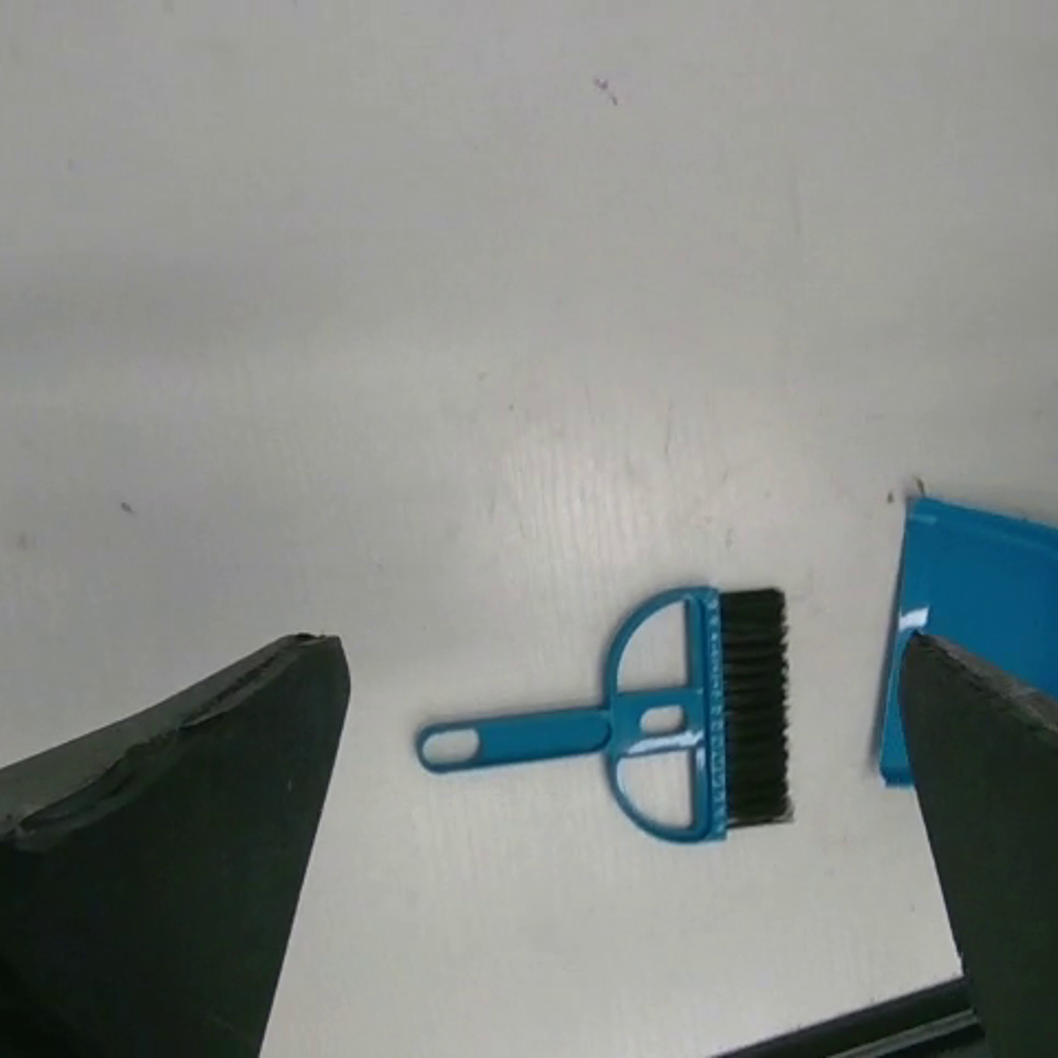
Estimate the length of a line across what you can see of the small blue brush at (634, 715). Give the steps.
Actual size ≈ 12.9 cm
Edge pixels: (476, 719), (784, 712)
Apparent size = sqrt((784 - 476)^2 + (719 - 712)^2) = 308 px
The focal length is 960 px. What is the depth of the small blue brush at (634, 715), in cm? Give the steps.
Distance from the camera = focal length * actual size / apparent size = 960 * 12.9 / 308 = 40.2 cm
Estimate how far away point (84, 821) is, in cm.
8.0
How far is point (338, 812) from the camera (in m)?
0.358
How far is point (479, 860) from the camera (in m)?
0.376
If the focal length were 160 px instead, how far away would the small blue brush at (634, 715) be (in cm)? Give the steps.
Distance from the camera = focal length * actual size / apparent size = 160 * 12.9 / 308 = 6.7 cm
